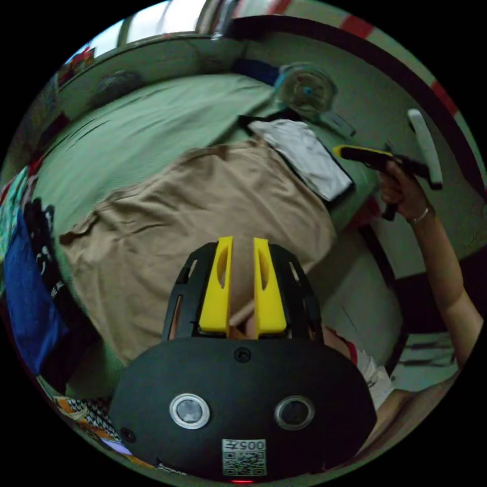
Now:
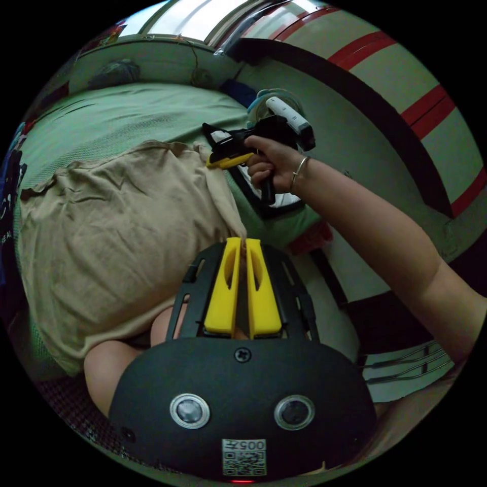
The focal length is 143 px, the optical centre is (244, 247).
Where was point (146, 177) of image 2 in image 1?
[201, 191]
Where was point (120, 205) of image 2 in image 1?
[183, 228]
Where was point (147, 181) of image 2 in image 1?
[203, 195]
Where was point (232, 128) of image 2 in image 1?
[266, 112]
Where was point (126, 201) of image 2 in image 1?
[188, 222]
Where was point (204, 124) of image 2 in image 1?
[238, 116]
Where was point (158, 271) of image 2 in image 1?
[238, 286]
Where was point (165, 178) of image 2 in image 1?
[220, 187]
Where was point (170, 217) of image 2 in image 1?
[239, 232]
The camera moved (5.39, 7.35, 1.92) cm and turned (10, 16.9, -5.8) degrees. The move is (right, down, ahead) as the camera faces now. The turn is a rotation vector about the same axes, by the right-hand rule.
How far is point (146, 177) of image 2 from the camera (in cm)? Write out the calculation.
Match in image 1: (201, 191)
Lens distortion: too large to triangulate
Depth: about 26.6 cm
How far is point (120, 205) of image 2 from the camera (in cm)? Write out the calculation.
Match in image 1: (183, 228)
Lens distortion: too large to triangulate
Depth: about 21.7 cm
